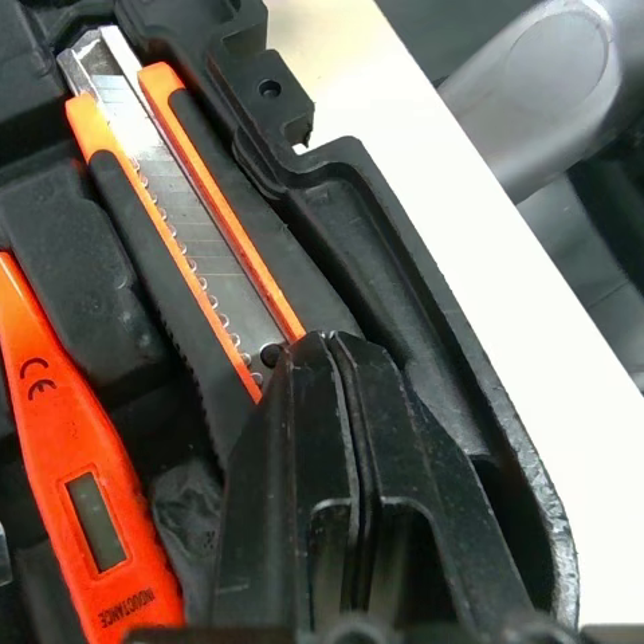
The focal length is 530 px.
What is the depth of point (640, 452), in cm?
11.1
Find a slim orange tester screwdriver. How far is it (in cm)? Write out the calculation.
Pixel: (121, 582)
Endpoints: (18, 429), (95, 399)
Size in pixels = √((95 − 18)² + (429 − 399)²) = 83 px
Real size ≈ 1.4 cm
Depth = focal length × real size ÷ size in pixels = 530 × 1.4 ÷ 83 = 8.9 cm
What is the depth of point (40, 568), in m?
0.09
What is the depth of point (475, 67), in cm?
28.8
